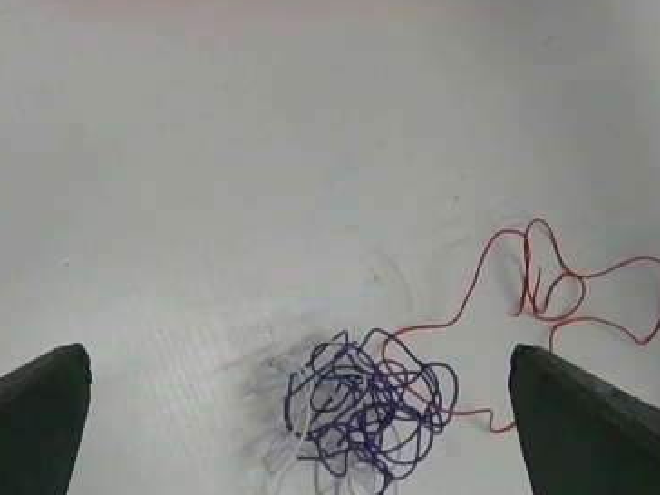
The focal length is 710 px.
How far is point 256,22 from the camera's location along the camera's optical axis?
44.8 cm

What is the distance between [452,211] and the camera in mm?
485

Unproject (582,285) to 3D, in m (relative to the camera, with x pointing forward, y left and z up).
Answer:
(0.521, -0.183, -0.028)

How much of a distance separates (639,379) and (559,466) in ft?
1.491

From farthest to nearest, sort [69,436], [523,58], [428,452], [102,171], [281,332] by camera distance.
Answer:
[523,58]
[428,452]
[281,332]
[102,171]
[69,436]

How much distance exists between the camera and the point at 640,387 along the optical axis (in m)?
0.529

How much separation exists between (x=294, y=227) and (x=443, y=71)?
0.165m

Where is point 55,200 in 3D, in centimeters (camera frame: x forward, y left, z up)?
(37.6, 14.7, 2.5)

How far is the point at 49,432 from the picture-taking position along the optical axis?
0.402ft

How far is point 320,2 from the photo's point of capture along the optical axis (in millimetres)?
471

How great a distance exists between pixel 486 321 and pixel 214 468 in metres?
0.206

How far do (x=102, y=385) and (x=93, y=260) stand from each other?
0.067 meters

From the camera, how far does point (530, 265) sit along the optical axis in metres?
0.505

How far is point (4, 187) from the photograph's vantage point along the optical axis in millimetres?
366

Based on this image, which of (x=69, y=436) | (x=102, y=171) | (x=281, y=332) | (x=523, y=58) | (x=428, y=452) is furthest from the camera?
(x=523, y=58)

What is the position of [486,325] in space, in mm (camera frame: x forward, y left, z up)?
(479, -105, -53)

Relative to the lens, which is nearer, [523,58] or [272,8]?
[272,8]

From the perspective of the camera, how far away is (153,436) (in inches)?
14.71

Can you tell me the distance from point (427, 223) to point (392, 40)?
127 mm

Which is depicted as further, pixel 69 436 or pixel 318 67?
pixel 318 67

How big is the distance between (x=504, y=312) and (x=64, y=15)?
33.2 cm

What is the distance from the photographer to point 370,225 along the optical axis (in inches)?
17.94
